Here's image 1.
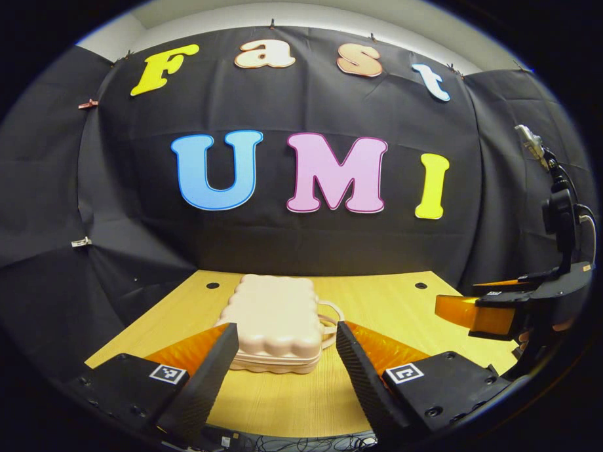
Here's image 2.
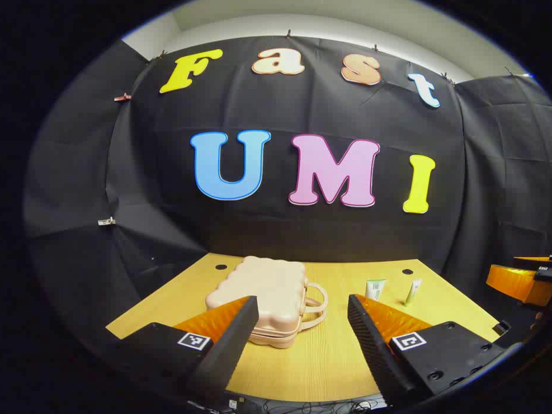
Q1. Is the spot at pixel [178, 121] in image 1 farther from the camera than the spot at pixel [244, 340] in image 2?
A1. Yep

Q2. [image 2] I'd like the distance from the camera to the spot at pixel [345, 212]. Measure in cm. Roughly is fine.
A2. 71 cm

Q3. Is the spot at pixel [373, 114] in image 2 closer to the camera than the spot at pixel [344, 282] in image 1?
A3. Yep

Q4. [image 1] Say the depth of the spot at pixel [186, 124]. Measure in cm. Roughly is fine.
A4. 59 cm

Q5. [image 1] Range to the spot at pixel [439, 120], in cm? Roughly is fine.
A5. 63 cm

